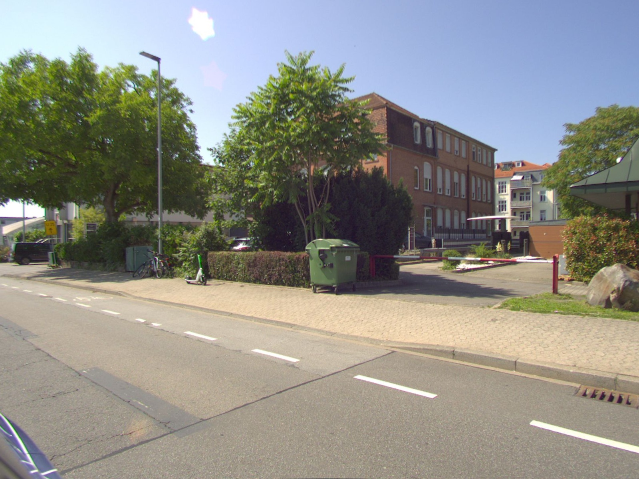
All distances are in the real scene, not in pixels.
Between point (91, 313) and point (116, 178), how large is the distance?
13.5 m

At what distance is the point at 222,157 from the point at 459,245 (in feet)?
70.9

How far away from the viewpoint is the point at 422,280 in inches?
636

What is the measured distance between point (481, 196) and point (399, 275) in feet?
129

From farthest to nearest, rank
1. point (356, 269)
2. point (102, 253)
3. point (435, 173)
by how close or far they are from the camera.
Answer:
1. point (435, 173)
2. point (102, 253)
3. point (356, 269)

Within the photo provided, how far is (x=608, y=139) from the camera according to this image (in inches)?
1502

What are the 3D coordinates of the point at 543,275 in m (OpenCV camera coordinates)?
(10.15, 1.57, 17.71)

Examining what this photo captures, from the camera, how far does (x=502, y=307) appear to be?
25.1 ft

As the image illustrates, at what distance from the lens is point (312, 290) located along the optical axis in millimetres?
11313

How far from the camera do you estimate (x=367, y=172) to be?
44.0ft

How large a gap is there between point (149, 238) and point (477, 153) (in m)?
42.0

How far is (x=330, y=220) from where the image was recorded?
1244cm

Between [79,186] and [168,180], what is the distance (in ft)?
13.9

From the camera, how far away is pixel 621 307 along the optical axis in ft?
22.3

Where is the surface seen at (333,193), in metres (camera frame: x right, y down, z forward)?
(0.49, -1.55, 13.69)

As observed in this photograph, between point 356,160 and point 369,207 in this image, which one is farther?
point 369,207

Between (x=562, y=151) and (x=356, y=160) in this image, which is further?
(x=562, y=151)

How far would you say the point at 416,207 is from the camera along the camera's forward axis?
13999 mm

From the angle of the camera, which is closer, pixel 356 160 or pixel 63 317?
pixel 63 317

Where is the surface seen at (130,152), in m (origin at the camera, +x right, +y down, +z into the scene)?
(-9.13, -4.09, 19.59)

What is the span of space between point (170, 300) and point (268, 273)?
2928mm

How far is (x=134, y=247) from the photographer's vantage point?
20.1 metres

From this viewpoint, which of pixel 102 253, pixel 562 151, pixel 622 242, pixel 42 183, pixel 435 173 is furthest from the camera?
pixel 562 151
